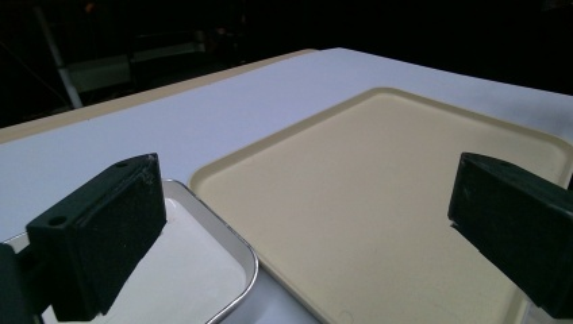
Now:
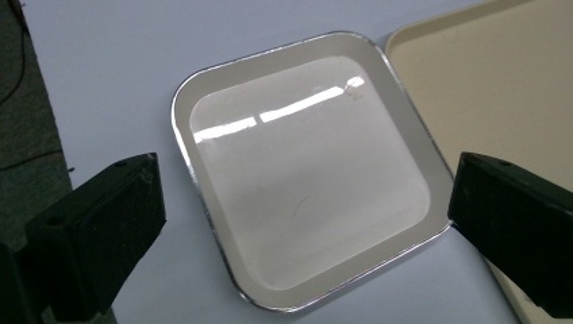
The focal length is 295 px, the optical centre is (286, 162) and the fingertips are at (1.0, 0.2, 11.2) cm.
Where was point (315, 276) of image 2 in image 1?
out of view
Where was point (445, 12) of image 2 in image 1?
[234, 150]
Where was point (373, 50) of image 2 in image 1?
[180, 187]
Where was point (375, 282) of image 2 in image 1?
out of view
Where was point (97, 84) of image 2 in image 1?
out of view
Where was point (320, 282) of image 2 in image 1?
out of view
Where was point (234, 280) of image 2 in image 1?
out of view
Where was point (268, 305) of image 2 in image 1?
out of view
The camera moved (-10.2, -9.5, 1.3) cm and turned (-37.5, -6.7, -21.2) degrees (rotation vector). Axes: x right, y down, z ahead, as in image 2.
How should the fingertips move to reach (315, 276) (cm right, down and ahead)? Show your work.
Same point in image 1: out of view, so can't triangulate
Depth ≈ 17.4 cm
Right of the camera = (x − centre x) × depth / focal length = (315 − 286) × 17.4 / 295 = 1.7 cm
Down from the camera = (y − centre y) × depth / focal length = (276 − 162) × 17.4 / 295 = 6.7 cm
Offset = (right, down, depth) − fingertips = (1.7, 6.7, 17.4) − (1.0, 0.2, 11.2) = (0.7, 6.5, 6.2) cm
Would the fingertips close on that exact spot? no
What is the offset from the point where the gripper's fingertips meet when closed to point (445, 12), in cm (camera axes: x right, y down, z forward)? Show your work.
Same point in image 1: (234, 150)
Lens distortion: small
Without the rotation = (234, 150) rotated by (37.5, 6.7, 21.2) degrees = (313, -96)
Parallax in x = 313 − 445 = -132 px
Pixels from centre = 313 − 286 = 27 px
Depth = (focal length × move right − pixels from centre × move ahead) / parallax = (295 × (-10.2) − 27 × 1.3) / (-132) = (-3009 − 35.1) / (-132) = -3044.1 / (-132) = 23.1 cm
Right of the camera ≈ 12.6 cm
Down from the camera ≈ -11.9 cm
Offset = (right, down, depth) − fingertips = (12.6, -11.9, 23.1) − (1.0, 0.2, 11.2) = (11.6, -12.1, 11.9) cm
Would the fingertips close on that exact spot? no
